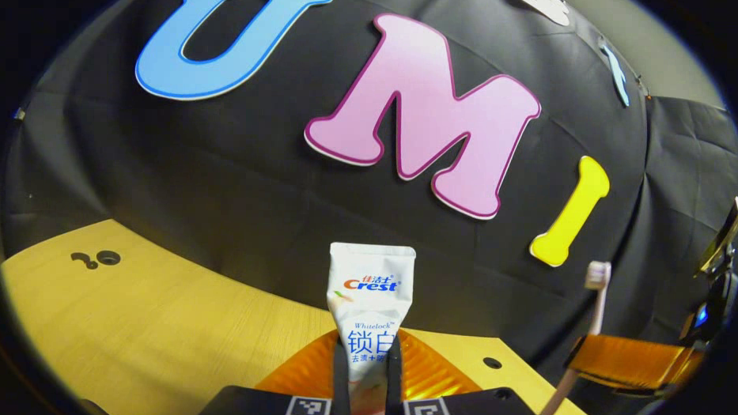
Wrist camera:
From the viewpoint of this shot, is the upright white plastic toothpaste tube at (x=369, y=311) under 9 cm away? Write 1 for yes and 0 for no.
Answer: 0
quick q: point (x=374, y=55) farther from cam than the yellow wooden desk at (x=183, y=343)? Write 1 for yes and 0 for no.
Answer: 1
Range to point (x=537, y=233)?
Answer: Approximately 45.9 cm
Determine whether point (x=429, y=262) is positioned farther from the camera than point (x=314, y=146). Write 1 for yes and 0 for no.
Answer: 1
how far is it the upright white plastic toothpaste tube at (x=369, y=311) to the yellow wooden desk at (x=183, y=343)
Answer: Approximately 30.1 cm
